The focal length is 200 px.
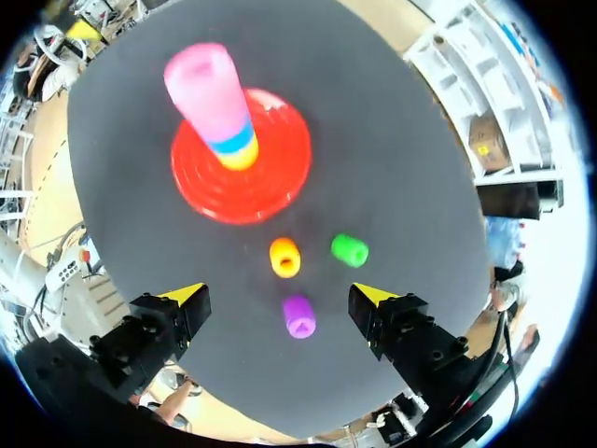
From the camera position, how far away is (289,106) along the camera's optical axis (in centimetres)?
20.4

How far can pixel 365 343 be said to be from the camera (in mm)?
255

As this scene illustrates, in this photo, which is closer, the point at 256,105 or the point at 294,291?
the point at 256,105

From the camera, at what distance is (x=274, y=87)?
222 millimetres

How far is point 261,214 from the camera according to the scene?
0.700 feet

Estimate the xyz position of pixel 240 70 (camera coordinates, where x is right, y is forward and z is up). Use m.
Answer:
(-0.066, 0.216, 0.209)

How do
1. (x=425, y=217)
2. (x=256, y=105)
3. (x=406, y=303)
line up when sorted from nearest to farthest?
(x=406, y=303), (x=256, y=105), (x=425, y=217)

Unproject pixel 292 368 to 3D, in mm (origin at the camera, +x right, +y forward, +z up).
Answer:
(9, 247, -239)

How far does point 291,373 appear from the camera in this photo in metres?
0.248

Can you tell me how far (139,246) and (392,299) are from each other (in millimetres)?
293

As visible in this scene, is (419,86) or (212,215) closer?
(212,215)

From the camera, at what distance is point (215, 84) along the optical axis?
7.4cm

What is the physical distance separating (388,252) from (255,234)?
7.18 inches

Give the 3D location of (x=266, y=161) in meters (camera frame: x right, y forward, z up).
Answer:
(-0.022, 0.205, 0.060)

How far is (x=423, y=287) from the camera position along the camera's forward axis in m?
0.258

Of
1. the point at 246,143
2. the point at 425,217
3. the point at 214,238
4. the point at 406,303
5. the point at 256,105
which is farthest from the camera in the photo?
the point at 425,217

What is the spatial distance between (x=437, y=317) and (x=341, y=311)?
0.764ft

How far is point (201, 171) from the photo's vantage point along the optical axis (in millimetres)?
199

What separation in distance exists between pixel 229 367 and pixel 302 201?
28.3 centimetres

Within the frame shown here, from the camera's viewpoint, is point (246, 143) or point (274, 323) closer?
point (246, 143)

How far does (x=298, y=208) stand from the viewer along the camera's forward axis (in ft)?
0.767

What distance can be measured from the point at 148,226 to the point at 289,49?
1.081 feet

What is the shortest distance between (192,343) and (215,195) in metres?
0.229
